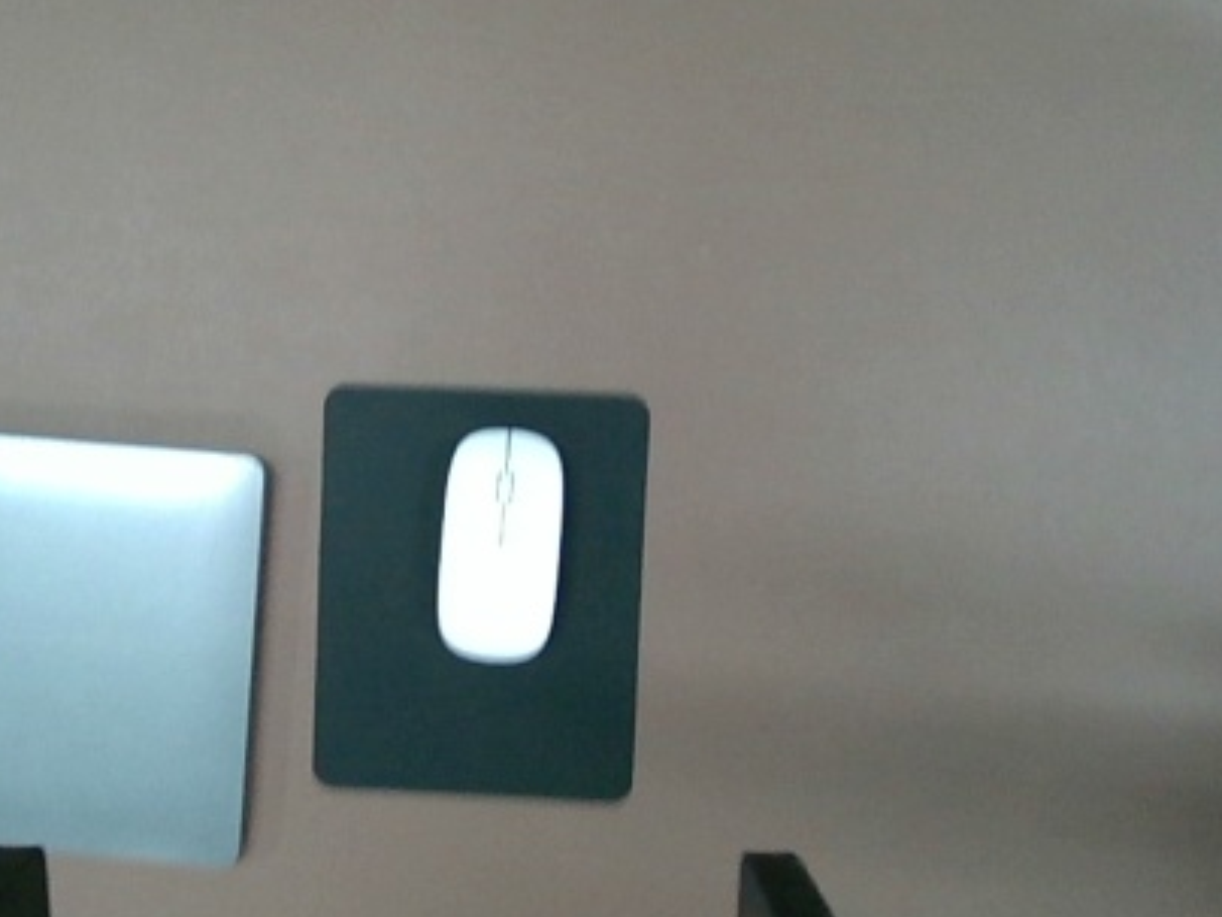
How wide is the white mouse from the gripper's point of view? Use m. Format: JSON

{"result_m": 0.057}

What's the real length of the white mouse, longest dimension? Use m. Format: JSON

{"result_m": 0.119}

